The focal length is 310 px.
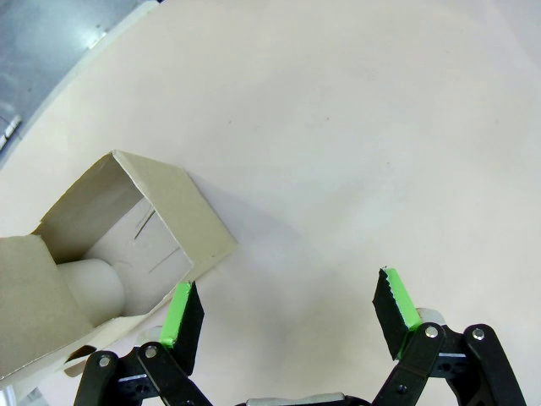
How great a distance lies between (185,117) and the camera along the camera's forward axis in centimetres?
25.4

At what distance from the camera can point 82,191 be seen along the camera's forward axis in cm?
18.0

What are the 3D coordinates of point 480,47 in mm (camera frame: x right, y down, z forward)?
(202, -153, 217)

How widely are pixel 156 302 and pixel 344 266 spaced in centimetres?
16.3

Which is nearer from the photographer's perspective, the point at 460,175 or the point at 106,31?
the point at 460,175

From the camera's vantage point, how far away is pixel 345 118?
23.4 cm

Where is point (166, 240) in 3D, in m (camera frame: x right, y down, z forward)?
(-0.089, 0.028, 0.251)

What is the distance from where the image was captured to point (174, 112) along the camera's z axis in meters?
0.256

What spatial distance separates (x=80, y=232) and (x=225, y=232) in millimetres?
124

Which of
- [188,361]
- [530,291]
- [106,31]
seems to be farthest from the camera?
[106,31]

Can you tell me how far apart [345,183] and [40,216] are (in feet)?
1.054

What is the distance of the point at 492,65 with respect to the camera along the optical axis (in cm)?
21.4

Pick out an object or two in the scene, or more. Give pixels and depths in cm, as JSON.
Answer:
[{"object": "brown cardboard carrier", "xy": [115, 245], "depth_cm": 25.8}]

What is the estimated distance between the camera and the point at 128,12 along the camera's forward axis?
1.296 m

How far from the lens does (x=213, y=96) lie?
25.1 cm

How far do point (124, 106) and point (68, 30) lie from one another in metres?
1.851

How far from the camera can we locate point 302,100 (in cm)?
24.0

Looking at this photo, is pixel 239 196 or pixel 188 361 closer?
pixel 188 361
